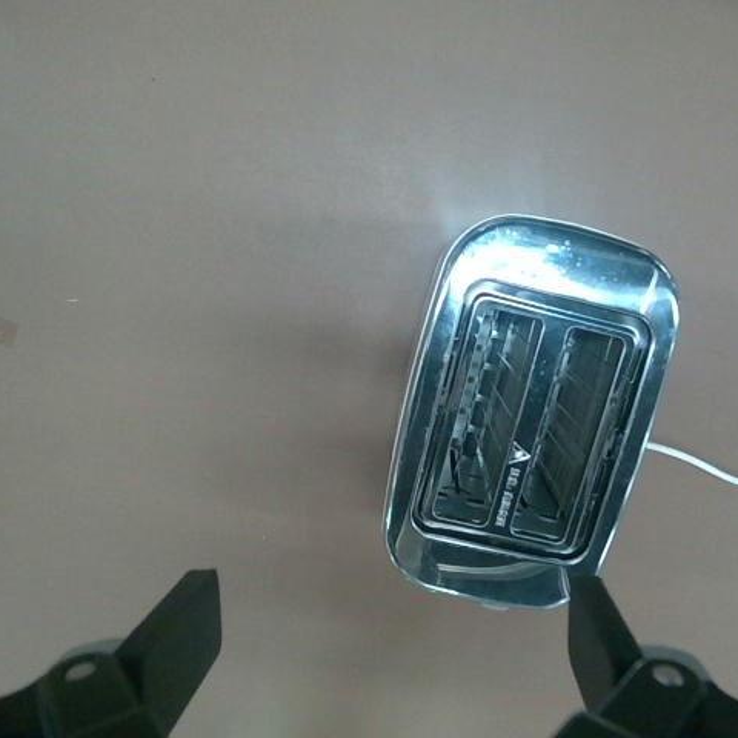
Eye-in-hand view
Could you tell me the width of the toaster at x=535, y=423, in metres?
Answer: 0.156 m.
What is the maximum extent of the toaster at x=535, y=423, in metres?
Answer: 0.248 m.
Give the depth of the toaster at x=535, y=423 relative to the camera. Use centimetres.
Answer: 37.2 cm.
